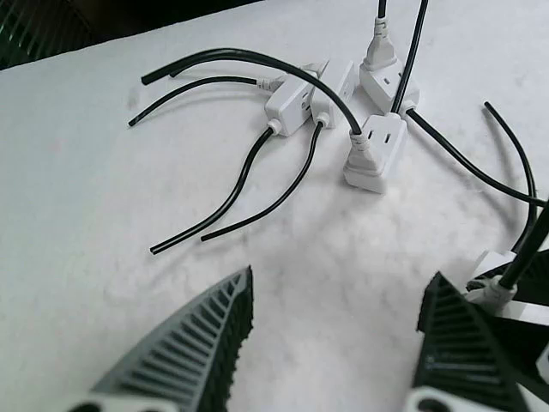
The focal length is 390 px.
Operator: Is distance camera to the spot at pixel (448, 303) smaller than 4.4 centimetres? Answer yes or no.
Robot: No.
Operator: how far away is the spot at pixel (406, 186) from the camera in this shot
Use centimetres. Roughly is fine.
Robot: Approx. 26 centimetres.
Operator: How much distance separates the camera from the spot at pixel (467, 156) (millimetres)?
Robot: Approx. 260 millimetres.
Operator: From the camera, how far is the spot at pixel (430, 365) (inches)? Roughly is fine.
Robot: Approx. 3 inches.
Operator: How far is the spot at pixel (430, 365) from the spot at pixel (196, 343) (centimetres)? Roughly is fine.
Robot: Approx. 5 centimetres.
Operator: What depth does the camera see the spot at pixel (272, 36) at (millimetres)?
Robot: Approx. 381 millimetres.
